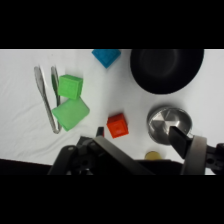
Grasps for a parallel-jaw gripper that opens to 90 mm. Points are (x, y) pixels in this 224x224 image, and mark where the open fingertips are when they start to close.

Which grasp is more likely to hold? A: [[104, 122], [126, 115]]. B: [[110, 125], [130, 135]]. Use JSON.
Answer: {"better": "A", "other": "finger_hits_object"}

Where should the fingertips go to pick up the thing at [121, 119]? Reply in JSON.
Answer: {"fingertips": [[105, 127], [130, 120]]}

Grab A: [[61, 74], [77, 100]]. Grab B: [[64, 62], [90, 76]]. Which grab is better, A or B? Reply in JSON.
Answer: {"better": "A", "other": "misses"}

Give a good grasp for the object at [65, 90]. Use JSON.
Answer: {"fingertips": [[57, 81], [86, 87]]}

